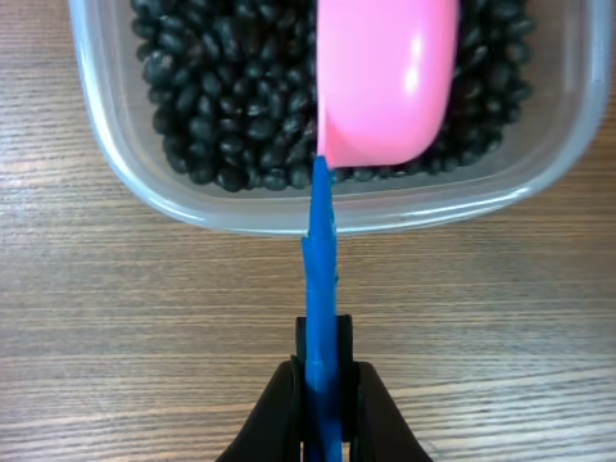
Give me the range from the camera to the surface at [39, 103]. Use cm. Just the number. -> 19.3
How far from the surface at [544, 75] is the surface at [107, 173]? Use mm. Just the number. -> 189
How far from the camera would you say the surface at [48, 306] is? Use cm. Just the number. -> 20.7
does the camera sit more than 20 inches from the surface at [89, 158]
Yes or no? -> no
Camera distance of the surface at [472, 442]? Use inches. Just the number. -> 8.8
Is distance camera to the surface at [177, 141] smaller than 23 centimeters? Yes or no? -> yes
